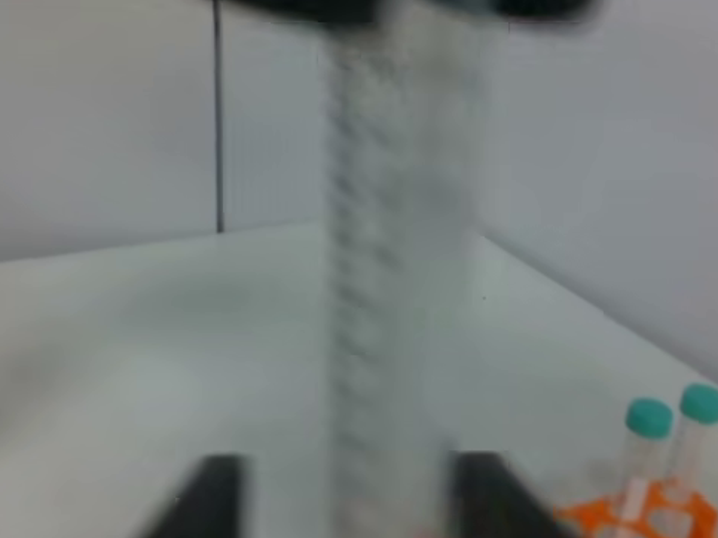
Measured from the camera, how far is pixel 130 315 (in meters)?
0.719

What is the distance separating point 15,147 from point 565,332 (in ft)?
1.628

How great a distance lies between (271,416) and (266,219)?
13.09 inches

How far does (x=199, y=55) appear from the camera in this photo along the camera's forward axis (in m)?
0.807

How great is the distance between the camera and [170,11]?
0.781m

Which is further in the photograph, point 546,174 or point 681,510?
point 546,174

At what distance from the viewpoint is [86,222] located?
0.829 m

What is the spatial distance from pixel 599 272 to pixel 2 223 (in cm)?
54.5

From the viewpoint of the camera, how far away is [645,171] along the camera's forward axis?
0.791 m

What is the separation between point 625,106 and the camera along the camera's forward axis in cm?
79.5

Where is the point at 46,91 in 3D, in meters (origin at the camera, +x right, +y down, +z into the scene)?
(-0.264, -0.150, 0.763)

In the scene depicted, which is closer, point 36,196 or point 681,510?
point 681,510

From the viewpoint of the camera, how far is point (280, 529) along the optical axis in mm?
518

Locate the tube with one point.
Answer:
[400,300]

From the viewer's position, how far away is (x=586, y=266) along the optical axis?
867 millimetres

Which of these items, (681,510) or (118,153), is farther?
(118,153)

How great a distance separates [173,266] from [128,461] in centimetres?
27.6

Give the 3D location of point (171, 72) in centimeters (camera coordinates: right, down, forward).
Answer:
(-16.6, -17.5, 80.2)
